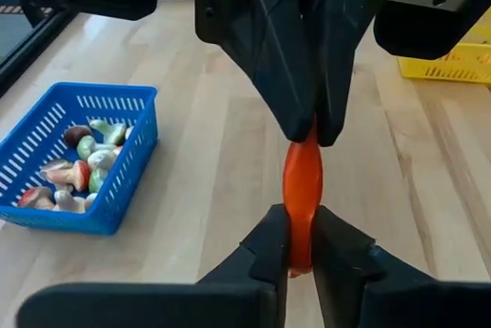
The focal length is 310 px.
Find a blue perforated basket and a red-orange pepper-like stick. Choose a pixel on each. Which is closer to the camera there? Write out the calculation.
Blue perforated basket: pixel (75, 102), depth ~ 32.8 cm
Red-orange pepper-like stick: pixel (302, 178), depth ~ 9.5 cm
Comparison: 9.5 < 32.8
Closer to the camera: red-orange pepper-like stick
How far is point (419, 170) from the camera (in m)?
0.313
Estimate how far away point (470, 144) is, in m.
0.334
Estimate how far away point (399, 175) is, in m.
0.309
